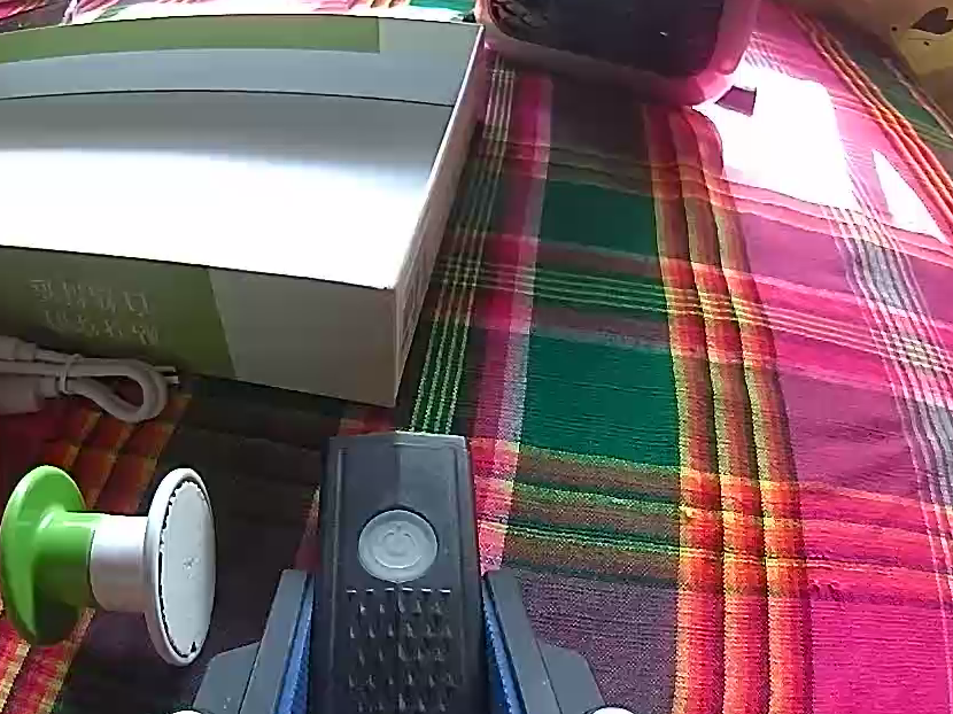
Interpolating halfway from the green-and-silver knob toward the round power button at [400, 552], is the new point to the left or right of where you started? right
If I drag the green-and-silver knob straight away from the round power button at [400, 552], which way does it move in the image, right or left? left
